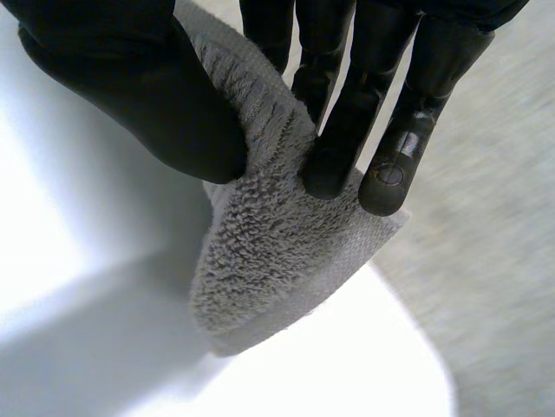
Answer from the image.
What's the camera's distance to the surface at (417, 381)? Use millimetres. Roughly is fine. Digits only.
507
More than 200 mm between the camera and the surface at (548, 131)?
yep
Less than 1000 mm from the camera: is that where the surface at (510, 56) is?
yep
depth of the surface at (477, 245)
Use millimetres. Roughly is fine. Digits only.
575
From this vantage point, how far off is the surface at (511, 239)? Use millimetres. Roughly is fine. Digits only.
551
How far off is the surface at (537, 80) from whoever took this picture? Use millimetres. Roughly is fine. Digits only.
504
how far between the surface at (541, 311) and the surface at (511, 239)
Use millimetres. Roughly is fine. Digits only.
126
